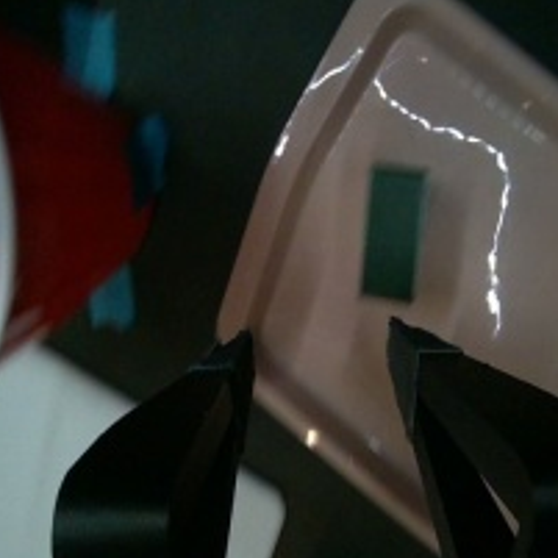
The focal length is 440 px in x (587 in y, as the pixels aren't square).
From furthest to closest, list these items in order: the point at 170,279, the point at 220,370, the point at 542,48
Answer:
1. the point at 170,279
2. the point at 542,48
3. the point at 220,370

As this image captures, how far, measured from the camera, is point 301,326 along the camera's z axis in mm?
215

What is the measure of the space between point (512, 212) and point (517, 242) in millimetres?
11

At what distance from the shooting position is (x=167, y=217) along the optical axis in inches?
8.73

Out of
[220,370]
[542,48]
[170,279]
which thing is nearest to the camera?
[220,370]

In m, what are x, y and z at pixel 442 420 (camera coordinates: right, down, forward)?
(0.039, 0.025, 0.101)

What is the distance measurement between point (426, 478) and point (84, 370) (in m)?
0.192

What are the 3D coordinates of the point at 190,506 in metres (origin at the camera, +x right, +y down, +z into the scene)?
(-0.017, 0.032, 0.081)

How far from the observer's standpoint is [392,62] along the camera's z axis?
194mm

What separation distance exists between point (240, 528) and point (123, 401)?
82 millimetres

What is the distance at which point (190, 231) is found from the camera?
0.220 m

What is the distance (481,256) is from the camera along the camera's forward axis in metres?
0.196

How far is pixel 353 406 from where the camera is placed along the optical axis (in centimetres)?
21.6

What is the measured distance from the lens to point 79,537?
70 mm

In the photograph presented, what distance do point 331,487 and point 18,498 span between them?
0.592 ft

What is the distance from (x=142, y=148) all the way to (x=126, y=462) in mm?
159

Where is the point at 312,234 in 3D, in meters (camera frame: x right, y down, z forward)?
(0.016, -0.016, 0.208)

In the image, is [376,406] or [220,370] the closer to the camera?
[220,370]

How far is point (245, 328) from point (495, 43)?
0.148 m

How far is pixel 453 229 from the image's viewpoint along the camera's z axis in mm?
197

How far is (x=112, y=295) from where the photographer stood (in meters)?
0.233

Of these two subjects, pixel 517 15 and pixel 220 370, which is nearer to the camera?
pixel 220 370

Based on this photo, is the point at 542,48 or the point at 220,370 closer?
the point at 220,370
